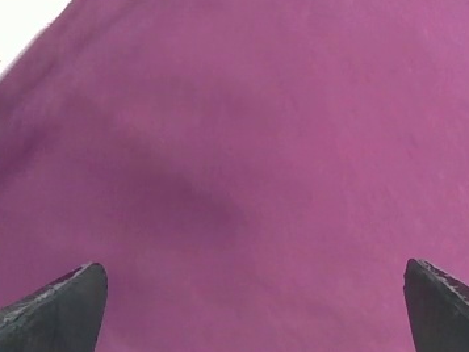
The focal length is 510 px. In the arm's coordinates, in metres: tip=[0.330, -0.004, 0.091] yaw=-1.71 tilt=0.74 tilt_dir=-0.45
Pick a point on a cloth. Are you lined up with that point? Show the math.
Cloth: at (333, 74)
Spot straight below the gripper: (212, 213)
Gap right in the picture ≈ 0.056 m
Gap up in the picture ≈ 0.062 m
Picture right, in the arm's axes = (cos(yaw), sin(yaw)) = (cos(-1.71), sin(-1.71)) = (-0.139, -0.990)
Picture up, in the arm's axes = (-sin(yaw), cos(yaw)) = (0.990, -0.139)
Move = gap right × picture right + gap up × picture up = 0.056 × (-0.139, -0.990) + 0.062 × (0.990, -0.139) = (0.054, -0.064) m
New position = tip + move = (0.330, -0.004) + (0.054, -0.064) = (0.384, -0.068) m
Length of the move = √(0.054² + (-0.064)²) = 0.084 m
Lined up (within 0.02 m)? 0.084 ≥ 0.02, so no
